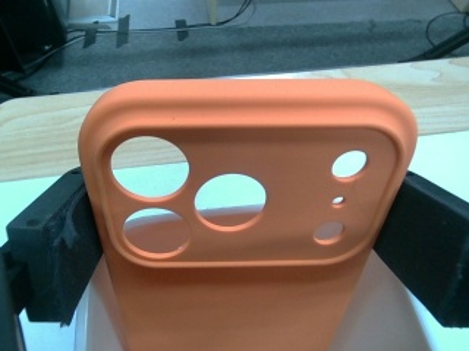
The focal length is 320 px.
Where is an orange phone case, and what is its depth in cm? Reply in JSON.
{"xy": [246, 288], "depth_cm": 9.3}
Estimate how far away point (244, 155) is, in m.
0.073
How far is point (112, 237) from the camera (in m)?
0.083
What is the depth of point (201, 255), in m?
0.087
